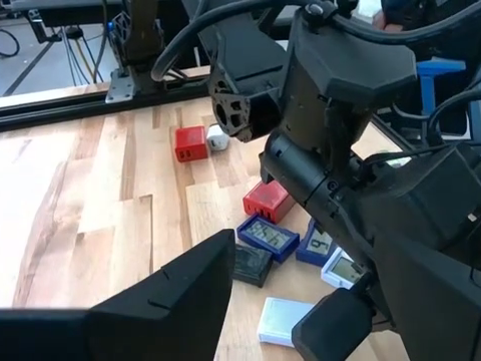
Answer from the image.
the red block @ (268,201) left or right of hand:
Left.
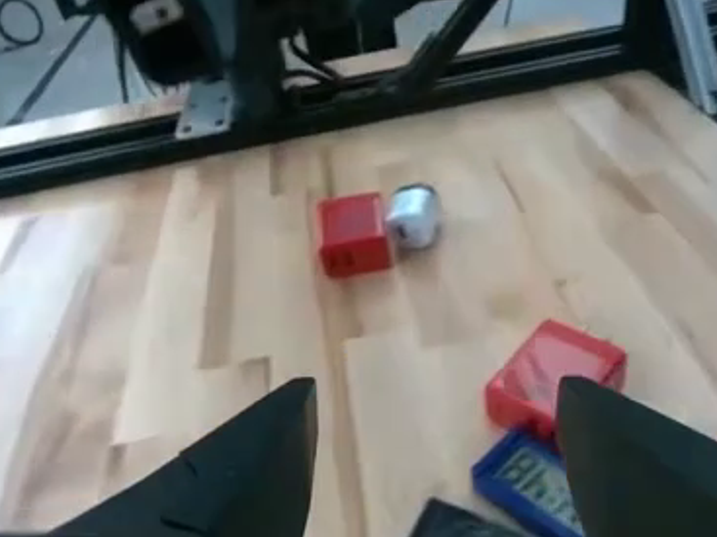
the red charger @ (559,352) left or right of hand:
Right.
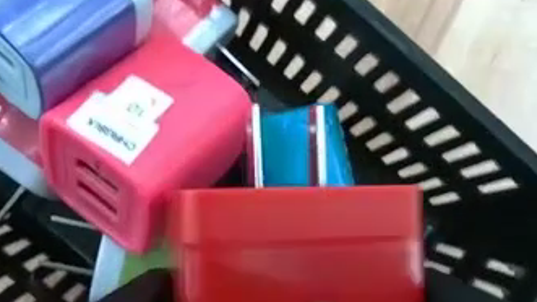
the red plug-in charger @ (141,138) left or right of hand:
Left.
